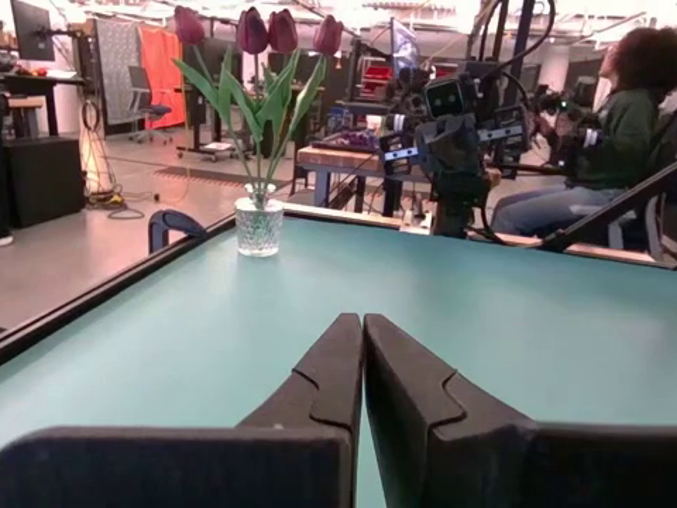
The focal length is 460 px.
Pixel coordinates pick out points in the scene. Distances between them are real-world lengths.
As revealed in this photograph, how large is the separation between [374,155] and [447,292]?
1.335m

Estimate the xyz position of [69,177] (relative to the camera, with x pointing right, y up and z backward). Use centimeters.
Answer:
(-212.1, 60.7, -351.5)

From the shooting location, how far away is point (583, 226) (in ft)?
2.337

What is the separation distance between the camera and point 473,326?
1.695 feet

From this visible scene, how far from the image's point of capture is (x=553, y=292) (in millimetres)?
619

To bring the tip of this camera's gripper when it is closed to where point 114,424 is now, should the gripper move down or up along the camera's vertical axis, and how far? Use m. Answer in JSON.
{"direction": "down", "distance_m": 0.106}

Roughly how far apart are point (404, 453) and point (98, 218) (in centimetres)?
403.3

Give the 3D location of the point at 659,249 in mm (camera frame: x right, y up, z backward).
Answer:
(522, 8, -755)

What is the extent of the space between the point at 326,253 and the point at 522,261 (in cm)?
30.7

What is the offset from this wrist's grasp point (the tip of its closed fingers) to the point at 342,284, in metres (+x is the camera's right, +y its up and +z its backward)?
(-0.002, -0.019, -0.483)

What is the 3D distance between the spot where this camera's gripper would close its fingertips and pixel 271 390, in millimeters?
297

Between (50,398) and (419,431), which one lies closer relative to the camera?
(419,431)

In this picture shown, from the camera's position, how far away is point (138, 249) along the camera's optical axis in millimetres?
3057

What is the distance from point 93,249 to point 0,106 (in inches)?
39.20

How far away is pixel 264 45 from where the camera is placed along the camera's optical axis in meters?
0.513

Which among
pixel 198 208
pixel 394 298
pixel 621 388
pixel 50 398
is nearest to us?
pixel 50 398

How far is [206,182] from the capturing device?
4.647 meters

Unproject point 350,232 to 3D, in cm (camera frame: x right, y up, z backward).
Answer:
(2.0, 3.8, -79.9)

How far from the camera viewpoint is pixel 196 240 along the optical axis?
0.686 meters

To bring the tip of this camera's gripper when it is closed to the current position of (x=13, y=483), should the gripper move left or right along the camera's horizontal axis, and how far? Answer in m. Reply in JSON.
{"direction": "left", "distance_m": 0.032}

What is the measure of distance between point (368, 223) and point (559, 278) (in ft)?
1.102

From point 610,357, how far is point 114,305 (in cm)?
52.8

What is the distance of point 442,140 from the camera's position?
1.847 feet

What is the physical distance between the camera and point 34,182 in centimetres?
323.1

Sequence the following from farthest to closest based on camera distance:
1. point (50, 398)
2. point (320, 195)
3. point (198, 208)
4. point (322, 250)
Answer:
1. point (198, 208)
2. point (320, 195)
3. point (322, 250)
4. point (50, 398)

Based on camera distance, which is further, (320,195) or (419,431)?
(320,195)

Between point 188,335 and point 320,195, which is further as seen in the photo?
point 320,195
